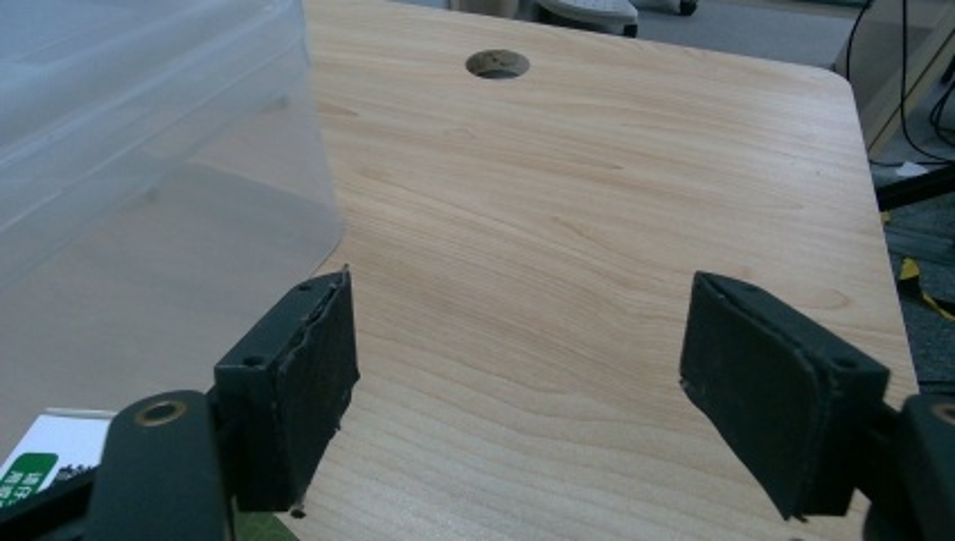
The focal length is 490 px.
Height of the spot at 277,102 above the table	8.3 centimetres.
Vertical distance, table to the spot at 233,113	9.0 centimetres.
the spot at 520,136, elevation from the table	0.0 centimetres.
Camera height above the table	17.4 centimetres.
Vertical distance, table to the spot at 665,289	0.0 centimetres.
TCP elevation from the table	8.6 centimetres.
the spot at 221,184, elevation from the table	7.1 centimetres.
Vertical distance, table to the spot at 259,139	7.5 centimetres.
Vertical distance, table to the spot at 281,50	9.9 centimetres.
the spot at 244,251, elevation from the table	3.9 centimetres.
